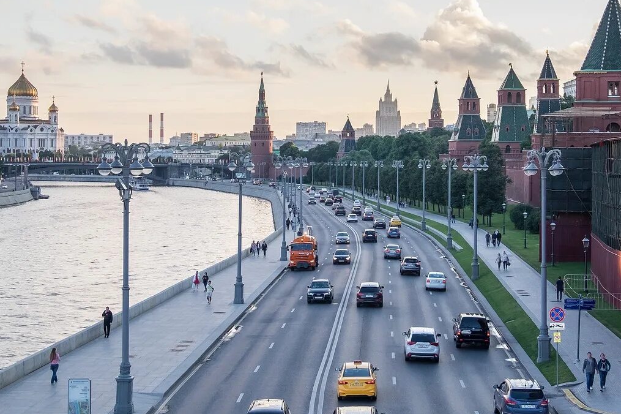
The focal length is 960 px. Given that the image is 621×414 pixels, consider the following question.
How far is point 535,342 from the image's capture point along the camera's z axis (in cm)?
3693

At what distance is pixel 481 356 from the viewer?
35494mm

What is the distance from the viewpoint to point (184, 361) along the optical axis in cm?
3399

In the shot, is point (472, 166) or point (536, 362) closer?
point (536, 362)

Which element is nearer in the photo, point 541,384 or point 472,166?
point 541,384

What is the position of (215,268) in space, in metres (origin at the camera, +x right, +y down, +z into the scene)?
(-6.27, 4.07, 63.23)

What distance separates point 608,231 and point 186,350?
889 inches

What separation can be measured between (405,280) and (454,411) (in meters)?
31.6

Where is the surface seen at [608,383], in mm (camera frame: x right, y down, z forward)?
(9460, 5604, 30297)

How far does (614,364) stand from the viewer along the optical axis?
33.0m

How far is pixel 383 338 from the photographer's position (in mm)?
38694

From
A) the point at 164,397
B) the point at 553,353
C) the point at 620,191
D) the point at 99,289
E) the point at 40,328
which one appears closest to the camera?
the point at 164,397

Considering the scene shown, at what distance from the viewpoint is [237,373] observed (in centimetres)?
3211

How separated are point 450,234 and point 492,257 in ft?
36.2

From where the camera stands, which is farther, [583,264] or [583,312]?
[583,264]

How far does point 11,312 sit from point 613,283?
35.1 m

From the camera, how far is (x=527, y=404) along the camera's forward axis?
2511 centimetres

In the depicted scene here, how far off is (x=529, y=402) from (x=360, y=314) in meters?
20.6

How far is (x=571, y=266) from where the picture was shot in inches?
2362

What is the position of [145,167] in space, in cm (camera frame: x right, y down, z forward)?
(-480, -115, 2781)

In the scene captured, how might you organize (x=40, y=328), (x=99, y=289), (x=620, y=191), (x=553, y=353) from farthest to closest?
(x=99, y=289)
(x=40, y=328)
(x=620, y=191)
(x=553, y=353)

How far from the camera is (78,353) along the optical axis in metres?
35.9

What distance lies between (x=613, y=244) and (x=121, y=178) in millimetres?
26143
